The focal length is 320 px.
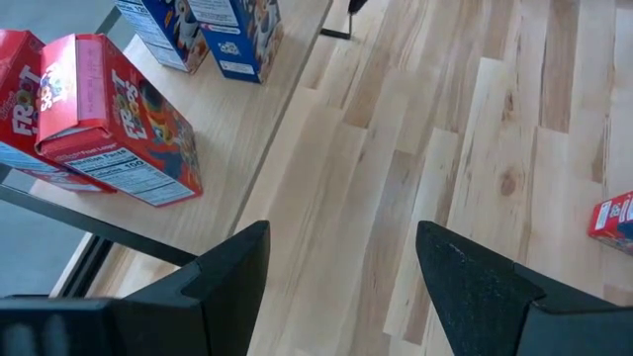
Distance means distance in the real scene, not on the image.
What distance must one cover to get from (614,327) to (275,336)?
37.8 cm

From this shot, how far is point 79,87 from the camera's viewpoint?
172 mm

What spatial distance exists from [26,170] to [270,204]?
25.1cm

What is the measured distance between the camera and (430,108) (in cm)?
46.6

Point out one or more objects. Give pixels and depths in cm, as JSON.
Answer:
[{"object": "red boxes", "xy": [109, 118], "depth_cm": 17.4}]

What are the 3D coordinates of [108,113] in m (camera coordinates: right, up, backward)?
(-0.116, 0.037, -0.175)

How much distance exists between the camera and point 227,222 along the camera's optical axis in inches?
10.70

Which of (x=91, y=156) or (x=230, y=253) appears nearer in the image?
(x=230, y=253)

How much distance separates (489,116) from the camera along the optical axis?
17.92 inches

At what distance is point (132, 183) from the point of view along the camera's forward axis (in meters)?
0.225

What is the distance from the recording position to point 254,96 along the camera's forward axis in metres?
0.316

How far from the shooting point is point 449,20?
522mm

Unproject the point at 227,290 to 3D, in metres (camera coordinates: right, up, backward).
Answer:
(-0.019, -0.024, -0.069)

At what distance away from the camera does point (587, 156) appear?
42.4 cm

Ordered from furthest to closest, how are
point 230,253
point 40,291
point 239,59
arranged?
point 40,291, point 239,59, point 230,253

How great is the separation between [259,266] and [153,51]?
30.6 cm

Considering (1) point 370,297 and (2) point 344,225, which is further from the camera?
(2) point 344,225

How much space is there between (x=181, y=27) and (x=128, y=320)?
1.018 feet
